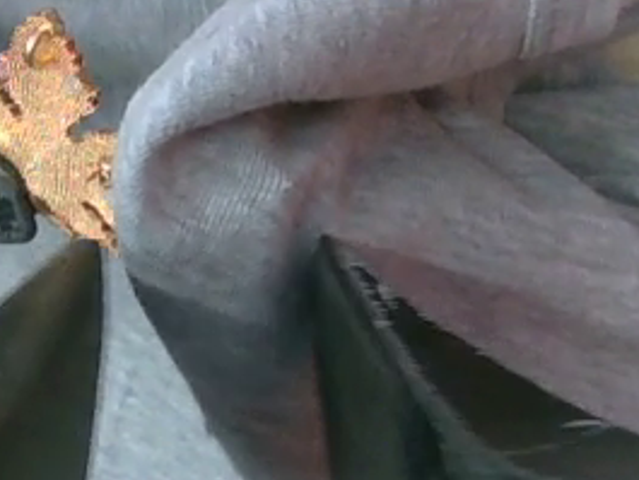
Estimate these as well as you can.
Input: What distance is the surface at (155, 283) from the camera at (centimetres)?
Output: approx. 14.0 centimeters
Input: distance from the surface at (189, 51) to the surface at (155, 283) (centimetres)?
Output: approx. 3.4 centimeters
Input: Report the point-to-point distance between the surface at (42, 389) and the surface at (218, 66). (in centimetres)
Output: approx. 5.4 centimeters
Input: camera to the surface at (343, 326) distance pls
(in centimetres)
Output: approx. 11.2 centimeters
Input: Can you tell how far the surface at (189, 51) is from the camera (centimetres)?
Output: approx. 13.3 centimeters
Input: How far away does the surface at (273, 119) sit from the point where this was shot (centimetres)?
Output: approx. 14.1 centimeters
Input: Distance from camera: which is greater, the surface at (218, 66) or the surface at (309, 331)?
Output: the surface at (309, 331)
